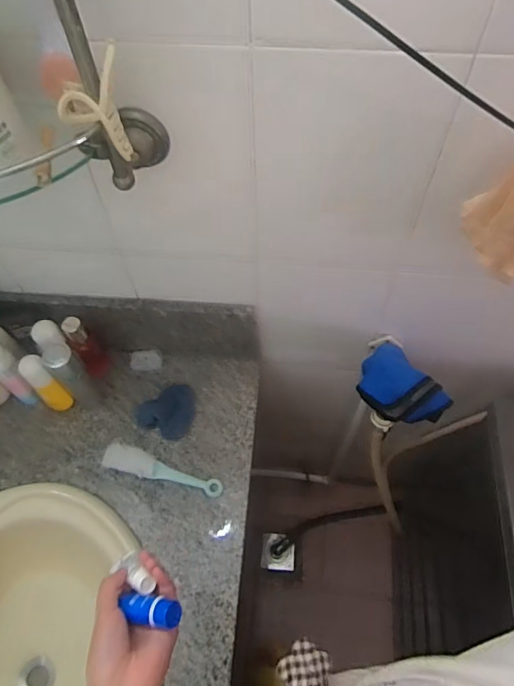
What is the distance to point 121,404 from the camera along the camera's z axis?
887 millimetres

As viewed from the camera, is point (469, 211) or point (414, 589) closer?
point (469, 211)

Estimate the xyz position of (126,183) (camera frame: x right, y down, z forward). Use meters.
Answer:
(-0.137, -0.167, 0.507)

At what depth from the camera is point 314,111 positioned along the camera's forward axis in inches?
19.89

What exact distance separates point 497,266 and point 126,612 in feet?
1.64

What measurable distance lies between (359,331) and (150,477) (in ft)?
1.40

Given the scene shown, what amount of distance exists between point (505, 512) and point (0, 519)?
0.81 m

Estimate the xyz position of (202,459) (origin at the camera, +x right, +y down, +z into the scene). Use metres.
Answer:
(-0.094, 0.199, 0.825)

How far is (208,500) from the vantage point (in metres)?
0.79

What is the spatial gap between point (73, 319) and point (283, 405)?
73.4 centimetres

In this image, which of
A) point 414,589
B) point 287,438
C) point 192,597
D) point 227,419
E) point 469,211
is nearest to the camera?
point 469,211

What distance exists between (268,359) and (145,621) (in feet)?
1.77

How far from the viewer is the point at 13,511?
30.82 inches

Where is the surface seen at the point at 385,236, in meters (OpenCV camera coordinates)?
(0.170, -0.140, 0.639)

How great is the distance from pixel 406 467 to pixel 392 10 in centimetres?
115.2

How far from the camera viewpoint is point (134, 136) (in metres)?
0.51

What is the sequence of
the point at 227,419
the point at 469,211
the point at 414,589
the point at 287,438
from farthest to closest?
the point at 287,438, the point at 414,589, the point at 227,419, the point at 469,211

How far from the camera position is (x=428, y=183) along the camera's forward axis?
0.55m

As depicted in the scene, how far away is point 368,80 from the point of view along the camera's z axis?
47.6 centimetres

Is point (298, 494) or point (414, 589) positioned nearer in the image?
point (414, 589)

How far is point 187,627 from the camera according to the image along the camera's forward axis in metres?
0.69

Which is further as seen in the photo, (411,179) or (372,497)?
(372,497)

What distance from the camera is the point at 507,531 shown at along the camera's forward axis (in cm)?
75.8
